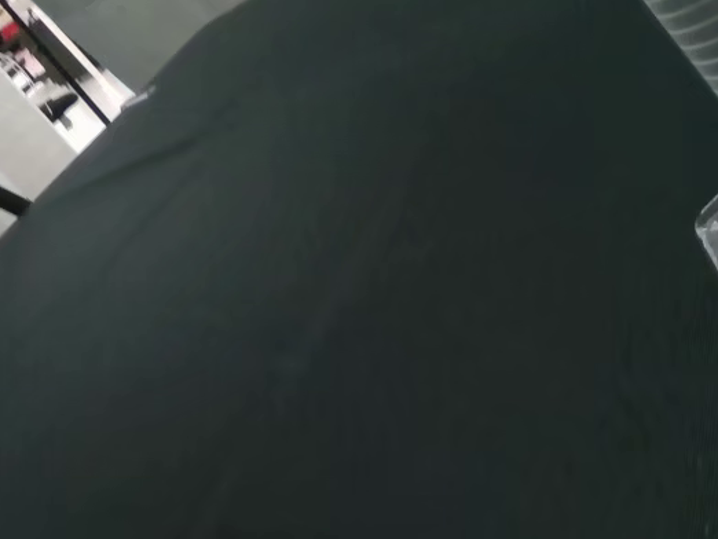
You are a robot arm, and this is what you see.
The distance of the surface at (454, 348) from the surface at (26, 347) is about 30.8 cm.
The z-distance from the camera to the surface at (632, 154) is 28.9 cm.
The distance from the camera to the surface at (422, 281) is 30.2 cm.
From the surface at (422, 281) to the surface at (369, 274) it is 3.1 cm.
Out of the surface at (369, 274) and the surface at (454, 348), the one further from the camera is the surface at (369, 274).
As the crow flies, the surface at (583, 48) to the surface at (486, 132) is 5.8 cm.
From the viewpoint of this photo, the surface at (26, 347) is 47.9 cm away.
